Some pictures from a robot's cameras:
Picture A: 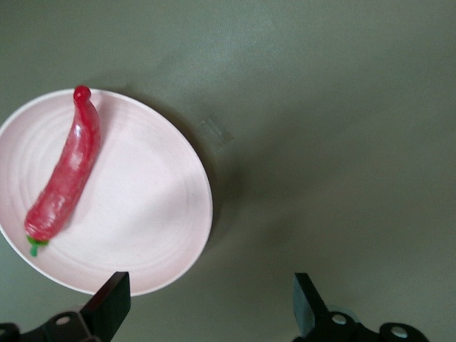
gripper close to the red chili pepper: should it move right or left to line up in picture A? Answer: left
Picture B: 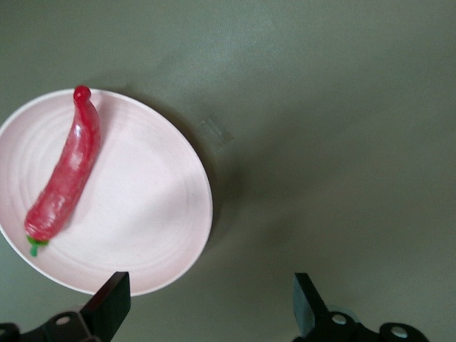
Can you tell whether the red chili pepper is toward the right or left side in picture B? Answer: left
